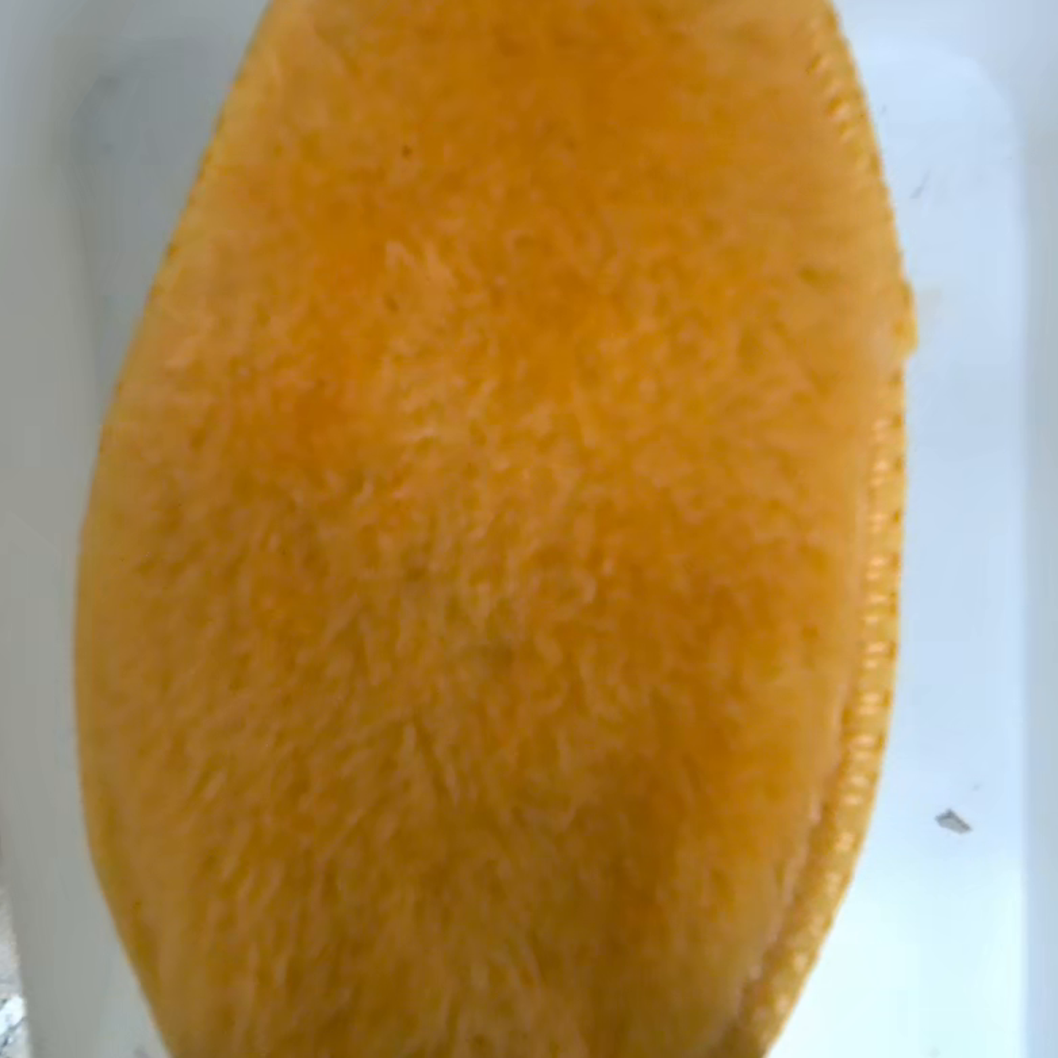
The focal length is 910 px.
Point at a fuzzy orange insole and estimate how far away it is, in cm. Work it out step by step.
Position in the image: (491, 543)
Endpoints: (78, 605), (891, 655)
Size in pixels = sqrt((891 - 78)**2 + (655 - 605)**2) = 815 px
True size ~ 7.5 cm
Depth = focal length * true size / size in pixels = 910 * 7.5 / 815 = 8.4 cm
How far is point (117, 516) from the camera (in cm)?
8.4
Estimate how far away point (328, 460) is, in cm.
8.1
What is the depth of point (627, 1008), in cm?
8.1
